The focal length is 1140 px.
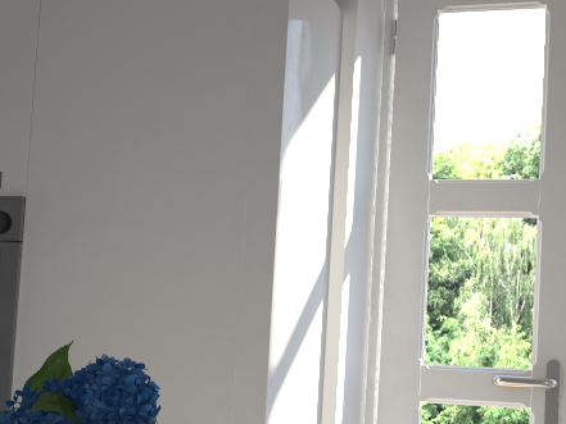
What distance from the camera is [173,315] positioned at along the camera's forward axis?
9.13 feet

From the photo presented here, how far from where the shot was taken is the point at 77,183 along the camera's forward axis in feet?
9.59

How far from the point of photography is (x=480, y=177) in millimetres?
12291

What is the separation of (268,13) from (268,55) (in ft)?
0.35

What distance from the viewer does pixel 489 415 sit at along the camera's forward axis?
1186 centimetres

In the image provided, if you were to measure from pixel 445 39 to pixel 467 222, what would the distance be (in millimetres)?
2022

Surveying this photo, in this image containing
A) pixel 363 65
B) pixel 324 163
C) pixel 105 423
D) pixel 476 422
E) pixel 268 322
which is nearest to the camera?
pixel 105 423

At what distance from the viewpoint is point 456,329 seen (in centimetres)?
1205

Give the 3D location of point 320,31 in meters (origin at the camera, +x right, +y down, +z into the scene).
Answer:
(0.10, -0.48, 3.10)

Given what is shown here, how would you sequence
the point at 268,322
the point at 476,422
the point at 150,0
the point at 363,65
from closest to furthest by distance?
the point at 268,322 < the point at 150,0 < the point at 363,65 < the point at 476,422

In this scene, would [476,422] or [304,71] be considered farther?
[476,422]

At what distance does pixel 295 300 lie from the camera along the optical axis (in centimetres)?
290

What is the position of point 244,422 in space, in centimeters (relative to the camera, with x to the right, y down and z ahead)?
(-9, 50, 268)

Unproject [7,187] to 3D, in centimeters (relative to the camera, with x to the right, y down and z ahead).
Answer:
(-72, -6, 298)

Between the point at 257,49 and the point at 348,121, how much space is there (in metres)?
0.53

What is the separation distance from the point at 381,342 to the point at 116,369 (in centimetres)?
224

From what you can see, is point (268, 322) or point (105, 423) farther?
point (268, 322)

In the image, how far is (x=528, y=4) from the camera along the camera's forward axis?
11.5ft

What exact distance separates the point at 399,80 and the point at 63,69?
1.11 meters

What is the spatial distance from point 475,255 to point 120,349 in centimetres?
967

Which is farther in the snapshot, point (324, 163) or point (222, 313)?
point (324, 163)

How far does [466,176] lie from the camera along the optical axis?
1231 cm

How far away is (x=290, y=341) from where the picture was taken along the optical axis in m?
2.86
